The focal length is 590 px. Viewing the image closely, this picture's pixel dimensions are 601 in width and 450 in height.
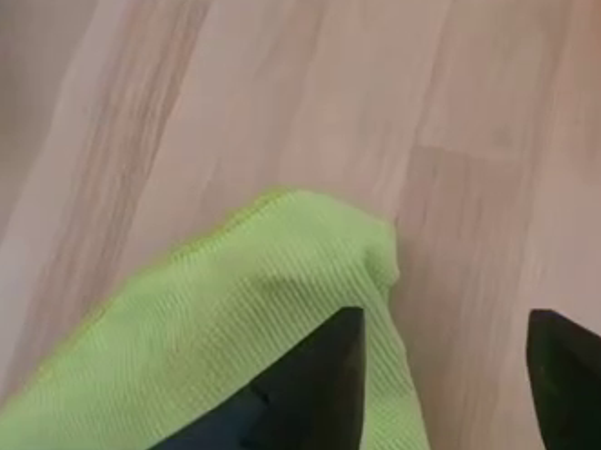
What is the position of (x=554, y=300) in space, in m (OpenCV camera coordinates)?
(0.085, 0.025, 0.186)

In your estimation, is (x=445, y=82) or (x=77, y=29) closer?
(x=445, y=82)

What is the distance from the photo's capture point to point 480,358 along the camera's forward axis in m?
0.187

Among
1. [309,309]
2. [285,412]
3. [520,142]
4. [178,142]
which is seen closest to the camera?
[285,412]

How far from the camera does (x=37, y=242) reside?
231 millimetres

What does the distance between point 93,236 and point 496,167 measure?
0.482 ft

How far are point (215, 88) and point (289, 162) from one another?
1.69 inches

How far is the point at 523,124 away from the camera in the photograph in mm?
204

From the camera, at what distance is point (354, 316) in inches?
3.92

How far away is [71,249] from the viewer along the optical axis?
0.227m

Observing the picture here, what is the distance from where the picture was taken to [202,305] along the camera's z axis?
0.175 metres

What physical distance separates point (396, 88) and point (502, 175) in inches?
2.02

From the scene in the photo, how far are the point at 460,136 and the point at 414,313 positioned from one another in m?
0.066

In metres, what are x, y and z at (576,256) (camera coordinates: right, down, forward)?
(0.094, 0.011, 0.188)

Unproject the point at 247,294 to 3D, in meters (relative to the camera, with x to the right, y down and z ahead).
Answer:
(-0.014, 0.020, 0.172)

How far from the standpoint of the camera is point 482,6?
0.720 ft

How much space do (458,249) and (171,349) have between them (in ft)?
0.319

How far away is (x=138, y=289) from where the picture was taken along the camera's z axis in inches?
7.43

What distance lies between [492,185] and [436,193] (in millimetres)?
20

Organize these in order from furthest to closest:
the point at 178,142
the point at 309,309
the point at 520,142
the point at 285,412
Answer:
1. the point at 178,142
2. the point at 520,142
3. the point at 309,309
4. the point at 285,412

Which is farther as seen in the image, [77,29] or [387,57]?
[77,29]

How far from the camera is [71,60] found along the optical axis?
0.249 metres
